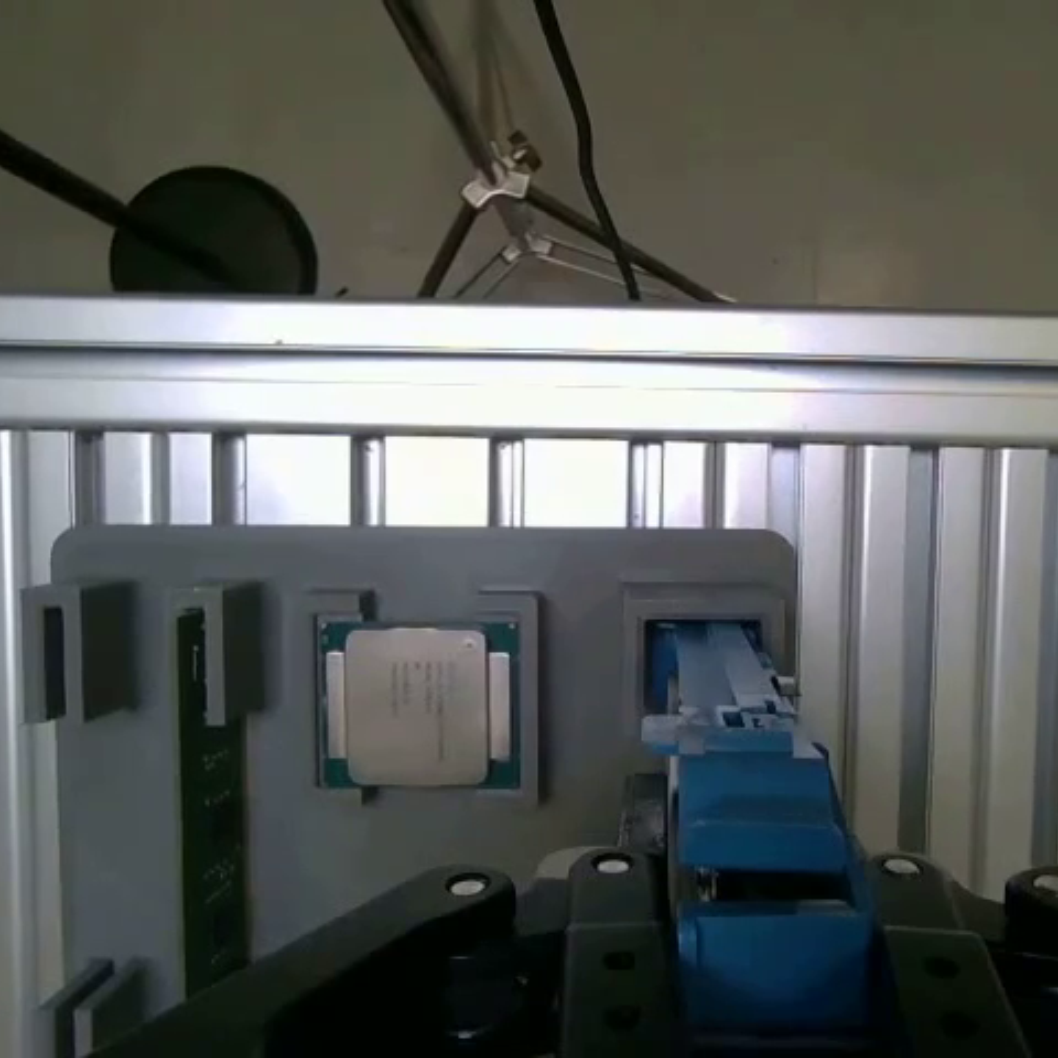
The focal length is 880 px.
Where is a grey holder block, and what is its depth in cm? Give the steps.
Pixel: (76, 627)
Edge pixels: (77, 585), (80, 720)
Apparent size = √((80 - 77)² + (720 - 585)²) = 135 px
True size ≈ 3.4 cm
Depth = focal length × true size / apparent size = 880 × 3.4 / 135 = 22.2 cm
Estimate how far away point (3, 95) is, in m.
1.036
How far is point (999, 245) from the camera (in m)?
1.084
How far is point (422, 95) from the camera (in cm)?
105.1
